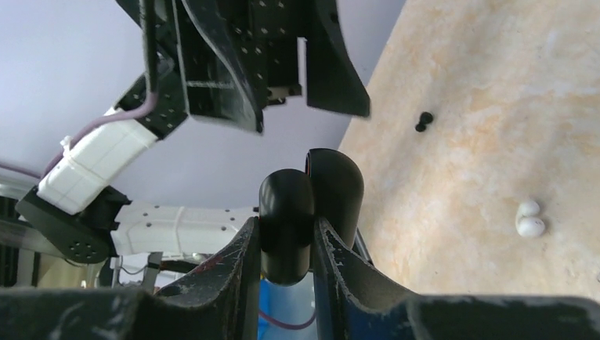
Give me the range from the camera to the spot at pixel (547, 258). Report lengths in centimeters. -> 24.0 cm.
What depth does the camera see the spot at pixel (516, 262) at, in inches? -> 10.3 in.
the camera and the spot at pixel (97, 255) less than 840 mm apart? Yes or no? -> Yes.
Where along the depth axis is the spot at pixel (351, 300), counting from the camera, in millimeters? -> 63 mm.
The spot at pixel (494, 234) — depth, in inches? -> 11.4 in.
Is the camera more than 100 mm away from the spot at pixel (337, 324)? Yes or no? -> No.
